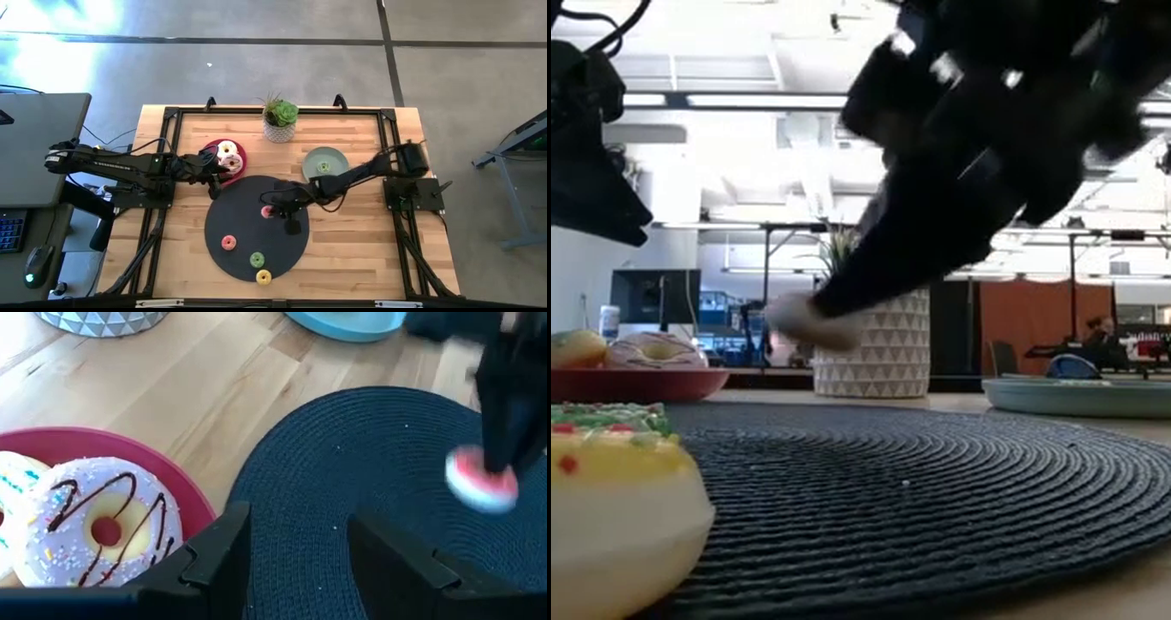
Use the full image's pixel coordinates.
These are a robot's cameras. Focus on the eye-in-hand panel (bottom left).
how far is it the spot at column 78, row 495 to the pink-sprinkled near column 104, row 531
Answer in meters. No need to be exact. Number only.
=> 0.03
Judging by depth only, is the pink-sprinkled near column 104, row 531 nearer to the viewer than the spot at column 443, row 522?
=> yes
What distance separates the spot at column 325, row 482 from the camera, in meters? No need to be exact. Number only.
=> 0.27
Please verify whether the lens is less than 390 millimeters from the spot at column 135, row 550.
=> yes
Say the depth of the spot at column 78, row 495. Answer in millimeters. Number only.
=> 169
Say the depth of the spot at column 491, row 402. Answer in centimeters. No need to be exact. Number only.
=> 23
